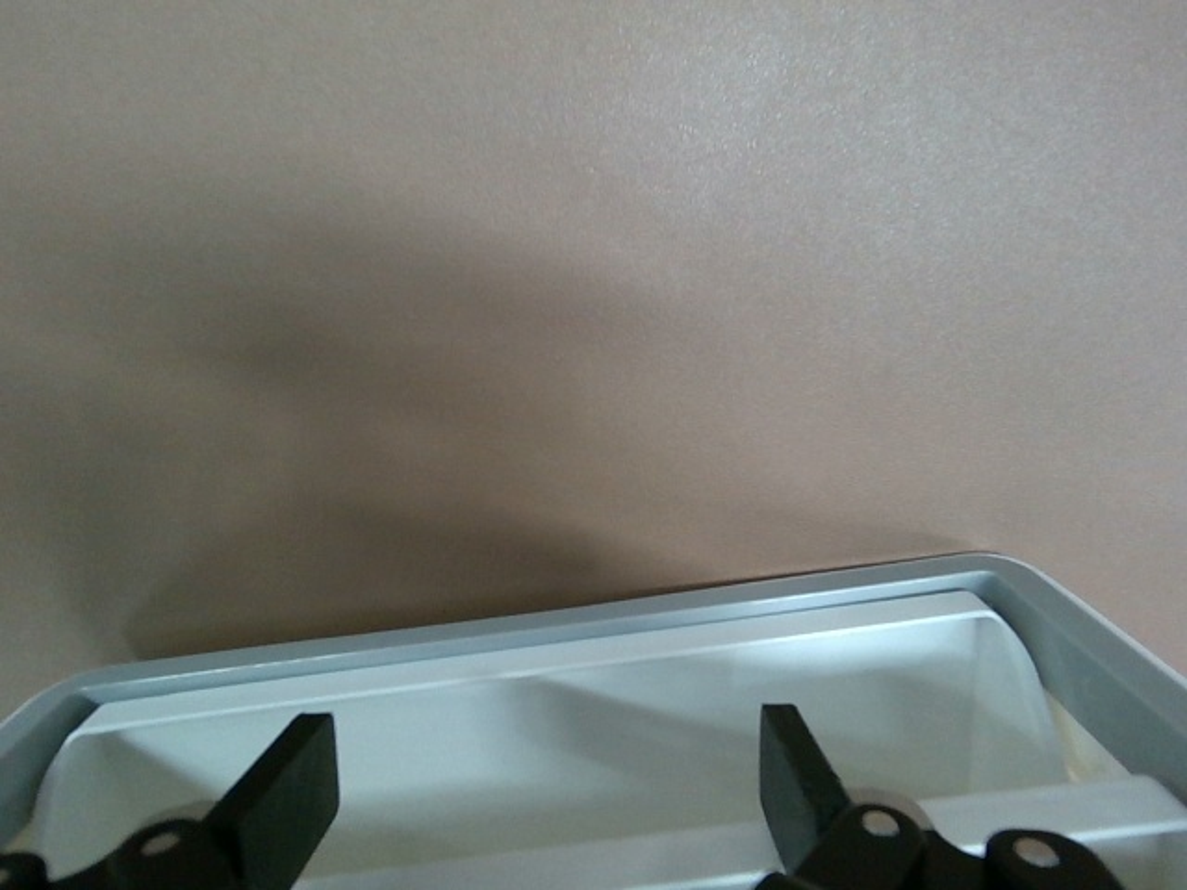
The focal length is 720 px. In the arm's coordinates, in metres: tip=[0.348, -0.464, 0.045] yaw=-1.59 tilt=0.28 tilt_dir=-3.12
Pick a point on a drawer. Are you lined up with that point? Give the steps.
Drawer: pixel (559, 688)
Going straight down, the gripper lands at: (554, 724)
Gap right in the picture ~ 0.000 m
Gap up in the picture ~ -0.008 m (measured parallel to the ground, though from here the point appears above the landing spot)
Picture right, in the arm's axes = (cos(yaw), sin(yaw)) = (cos(-1.59), sin(-1.59)) = (-0.019, -1.000)
Picture up, in the arm's axes = (-sin(yaw), cos(yaw)) = (1.000, -0.019)
Move = gap right * picture right + gap up * picture up = 0.000 * (-0.019, -1.000) + (-0.008) * (1.000, -0.019) = (-0.008, 0.000) m
Target = tip + move = (0.348, -0.464) + (-0.008, 0.000) = (0.340, -0.464) m
Length of the move = sqrt((-0.008)**2 + 0.000**2) = 0.008 m
Lined up (within 0.02 m)? 0.008 < 0.02, so yes
